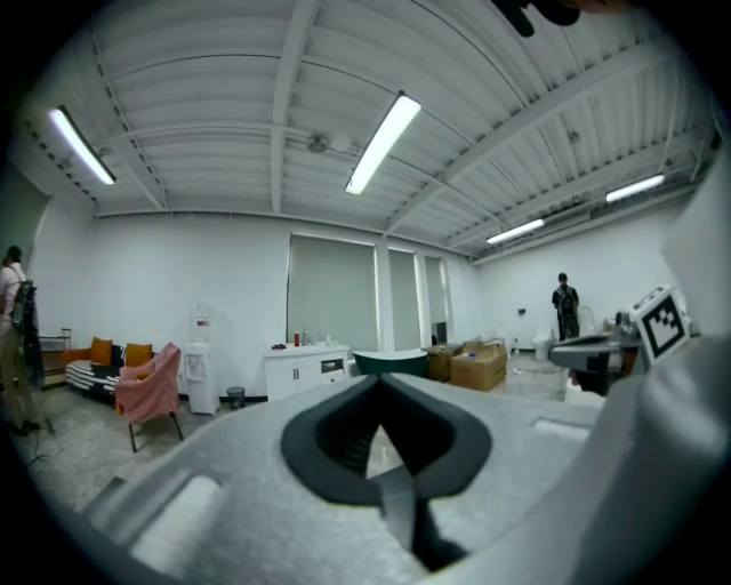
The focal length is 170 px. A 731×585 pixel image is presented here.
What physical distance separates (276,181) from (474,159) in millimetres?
2161

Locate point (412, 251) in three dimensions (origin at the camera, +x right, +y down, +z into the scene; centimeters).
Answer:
(85.5, -83.7, 361.6)

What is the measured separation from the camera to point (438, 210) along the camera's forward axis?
2.685 m

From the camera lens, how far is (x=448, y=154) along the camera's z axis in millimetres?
1556

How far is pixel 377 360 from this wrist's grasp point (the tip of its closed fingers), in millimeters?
2155

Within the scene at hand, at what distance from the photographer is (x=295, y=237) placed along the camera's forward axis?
8.441 feet

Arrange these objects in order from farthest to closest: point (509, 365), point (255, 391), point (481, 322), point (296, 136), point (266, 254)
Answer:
point (481, 322) → point (509, 365) → point (266, 254) → point (255, 391) → point (296, 136)

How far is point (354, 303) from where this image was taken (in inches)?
112.61

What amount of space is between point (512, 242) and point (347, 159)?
13.369ft

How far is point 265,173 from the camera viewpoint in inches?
64.06

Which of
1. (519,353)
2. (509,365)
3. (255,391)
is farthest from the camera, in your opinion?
(519,353)

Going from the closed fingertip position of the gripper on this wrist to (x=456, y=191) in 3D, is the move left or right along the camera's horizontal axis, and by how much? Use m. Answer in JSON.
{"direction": "right", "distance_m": 1.043}

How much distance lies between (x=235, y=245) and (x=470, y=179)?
3389 millimetres

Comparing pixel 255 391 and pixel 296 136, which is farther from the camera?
pixel 255 391

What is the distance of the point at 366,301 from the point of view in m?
2.968

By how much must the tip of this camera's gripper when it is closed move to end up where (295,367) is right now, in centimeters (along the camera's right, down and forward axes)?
(-88.2, 80.8, 163.7)

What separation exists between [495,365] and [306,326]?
275.2cm

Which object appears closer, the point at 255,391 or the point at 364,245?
the point at 255,391

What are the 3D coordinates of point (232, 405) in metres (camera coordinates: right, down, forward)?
(-1.667, 1.358, 1.482)

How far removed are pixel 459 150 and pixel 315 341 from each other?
296.5cm

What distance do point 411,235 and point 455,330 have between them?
2.326m

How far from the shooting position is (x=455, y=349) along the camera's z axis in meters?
2.619

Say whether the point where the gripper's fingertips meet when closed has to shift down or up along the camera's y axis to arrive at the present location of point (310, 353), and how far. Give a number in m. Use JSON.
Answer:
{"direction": "down", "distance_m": 0.673}

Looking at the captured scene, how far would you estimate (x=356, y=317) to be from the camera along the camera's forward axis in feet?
9.302

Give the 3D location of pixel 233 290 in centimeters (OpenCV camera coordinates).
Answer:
(-190.0, 0.1, 197.6)

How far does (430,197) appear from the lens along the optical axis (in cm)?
203.7

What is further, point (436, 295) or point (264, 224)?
point (436, 295)
